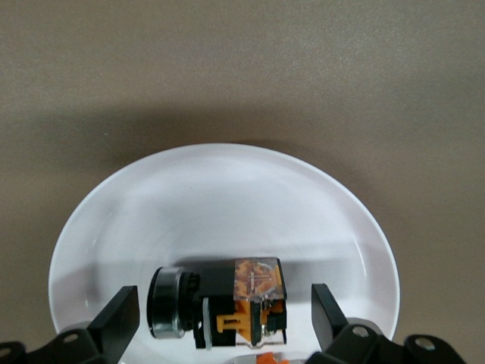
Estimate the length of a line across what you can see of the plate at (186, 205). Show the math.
Physical size ~ 17.0 cm
Edge pixels: (53, 254), (392, 254)
Apparent size = 392 - 53 = 339 px
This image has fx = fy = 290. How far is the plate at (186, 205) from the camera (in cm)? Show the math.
Depth = focal length * physical size / apparent size = 290 * 17.0 / 339 = 14.5 cm
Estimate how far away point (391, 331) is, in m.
0.15
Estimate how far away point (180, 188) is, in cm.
15.2
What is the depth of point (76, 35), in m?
0.14
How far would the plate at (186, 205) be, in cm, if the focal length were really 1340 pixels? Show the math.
Depth = focal length * physical size / apparent size = 1340 * 17.0 / 339 = 67.2 cm
